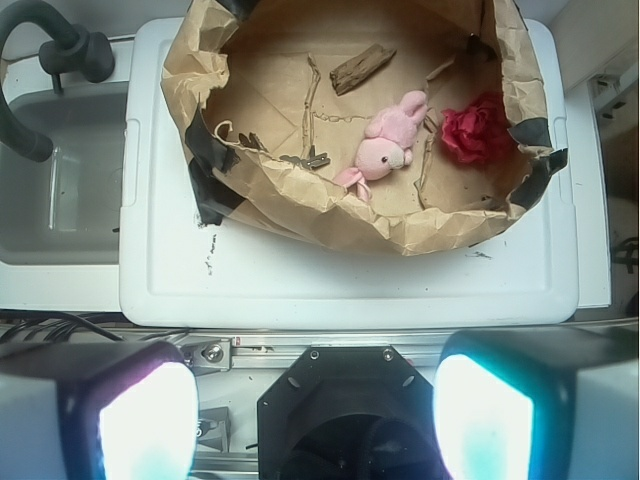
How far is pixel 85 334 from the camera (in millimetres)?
299

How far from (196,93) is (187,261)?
6.00 inches

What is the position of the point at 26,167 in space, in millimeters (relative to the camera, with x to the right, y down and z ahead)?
(-285, -79, 315)

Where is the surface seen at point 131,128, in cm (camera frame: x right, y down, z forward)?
(-16.0, -10.8, 29.8)

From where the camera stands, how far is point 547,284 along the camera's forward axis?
0.29m

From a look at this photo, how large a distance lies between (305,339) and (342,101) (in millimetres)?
216

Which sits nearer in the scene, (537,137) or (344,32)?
(537,137)

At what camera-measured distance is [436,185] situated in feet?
0.95

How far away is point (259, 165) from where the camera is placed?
0.571 ft

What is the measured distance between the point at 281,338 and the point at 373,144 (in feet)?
0.60

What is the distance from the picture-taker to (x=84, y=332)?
30.1cm

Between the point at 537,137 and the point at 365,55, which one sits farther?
the point at 365,55

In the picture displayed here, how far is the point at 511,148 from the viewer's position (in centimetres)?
25.5

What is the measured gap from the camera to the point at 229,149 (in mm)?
175

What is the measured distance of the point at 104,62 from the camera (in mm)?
303

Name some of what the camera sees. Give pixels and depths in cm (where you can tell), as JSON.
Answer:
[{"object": "wood chip", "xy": [362, 68], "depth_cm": 28.8}, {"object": "paper nest", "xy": [301, 200], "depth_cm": 17.9}, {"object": "black cable", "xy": [88, 325]}]

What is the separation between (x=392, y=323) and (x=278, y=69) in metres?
0.25
